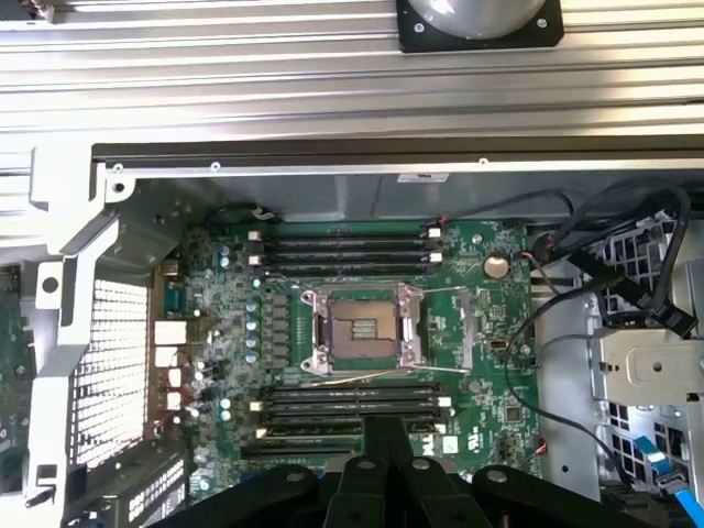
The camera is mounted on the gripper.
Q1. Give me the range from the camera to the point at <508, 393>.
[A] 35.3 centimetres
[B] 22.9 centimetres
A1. A

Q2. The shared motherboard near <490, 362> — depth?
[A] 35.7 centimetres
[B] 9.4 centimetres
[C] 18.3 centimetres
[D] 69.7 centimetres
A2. A

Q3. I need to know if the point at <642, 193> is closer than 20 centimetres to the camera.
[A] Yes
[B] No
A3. B

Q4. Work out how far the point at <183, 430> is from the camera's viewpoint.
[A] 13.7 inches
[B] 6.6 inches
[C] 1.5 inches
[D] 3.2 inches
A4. A

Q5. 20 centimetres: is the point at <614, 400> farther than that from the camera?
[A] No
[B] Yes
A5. B

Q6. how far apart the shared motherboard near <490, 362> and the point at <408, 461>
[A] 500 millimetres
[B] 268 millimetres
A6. B

